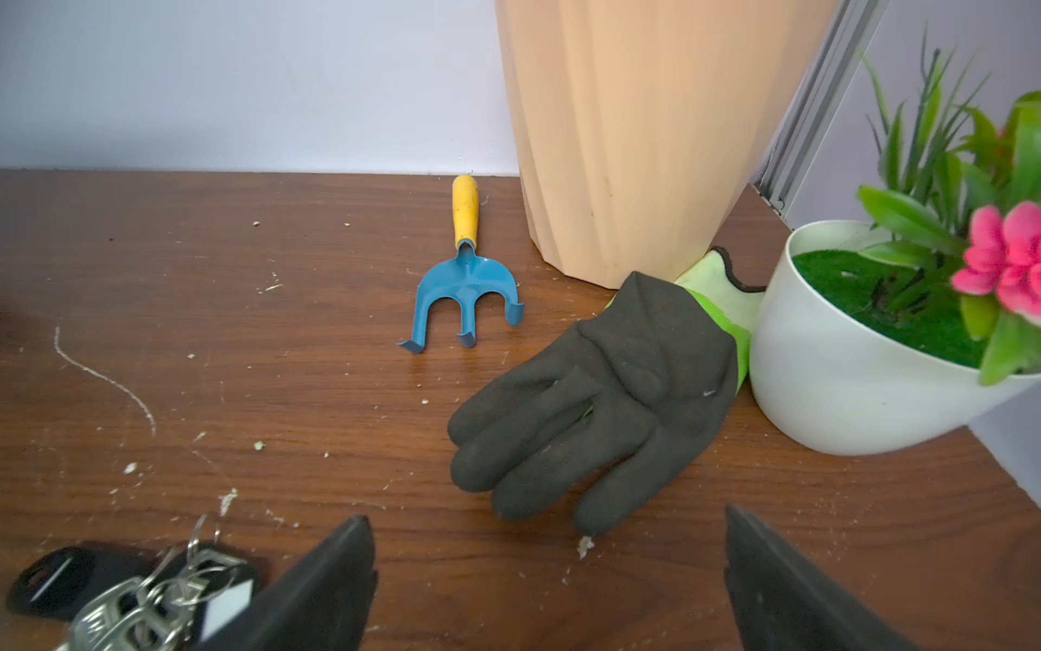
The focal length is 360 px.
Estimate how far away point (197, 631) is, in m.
0.138
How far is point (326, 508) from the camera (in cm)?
17.7
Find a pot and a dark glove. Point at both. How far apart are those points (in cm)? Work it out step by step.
Pot: at (851, 391), depth ≈ 16.1 cm
Dark glove: at (619, 399), depth ≈ 19.6 cm
Difference across the image ≈ 9.4 cm
Depth difference = 19.6 − 16.1 = 3.5 cm
Straight-line distance = √(difference across the image² + depth difference²) = √(9.4² + 3.5²) = 10.0 cm
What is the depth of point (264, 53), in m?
0.366
